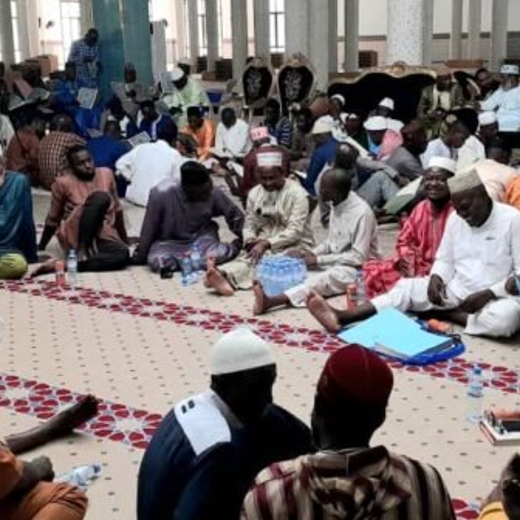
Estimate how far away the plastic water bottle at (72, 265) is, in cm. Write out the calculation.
Edge pixels: (72, 249), (71, 285)
Actual size ≈ 24.3 cm
Apparent size = sqrt((72 - 71)^2 + (285 - 249)^2) = 36 px
Focal length ≈ 980 px
Depth = focal length * actual size / apparent size = 980 * 24.3 / 36 = 661.5 cm
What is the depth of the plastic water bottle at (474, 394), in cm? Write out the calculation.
Edge pixels: (475, 365), (474, 423)
Actual size ≈ 24.2 cm
Apparent size = sqrt((475 - 474)^2 + (423 - 365)^2) = 58 px
Depth = focal length * actual size / apparent size = 980 * 24.2 / 58 = 408.9 cm
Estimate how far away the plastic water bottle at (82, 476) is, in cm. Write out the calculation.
Edge pixels: (56, 479), (102, 468)
Actual size ≈ 16.5 cm
Apparent size = sqrt((102 - 56)^2 + (479 - 468)^2) = 47 px
Depth = focal length * actual size / apparent size = 980 * 16.5 / 47 = 344.0 cm
